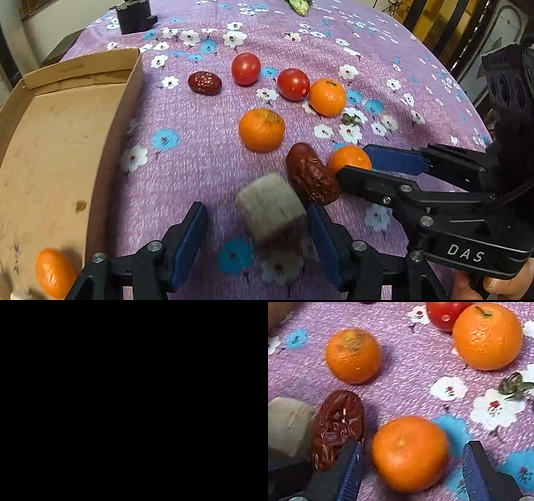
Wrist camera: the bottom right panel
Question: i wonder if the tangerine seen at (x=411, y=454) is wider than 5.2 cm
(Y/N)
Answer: N

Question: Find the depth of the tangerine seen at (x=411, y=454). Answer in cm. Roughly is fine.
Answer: 11

